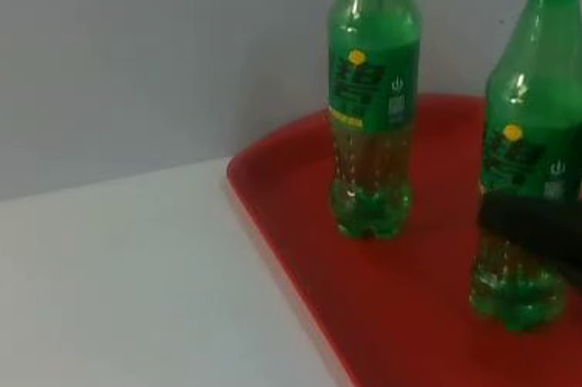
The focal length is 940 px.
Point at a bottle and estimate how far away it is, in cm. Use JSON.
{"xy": [374, 22], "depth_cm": 57.9}
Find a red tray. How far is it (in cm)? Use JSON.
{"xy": [454, 386], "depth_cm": 56.6}
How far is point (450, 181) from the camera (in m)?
0.745
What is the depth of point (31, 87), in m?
0.685
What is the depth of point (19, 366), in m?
0.594
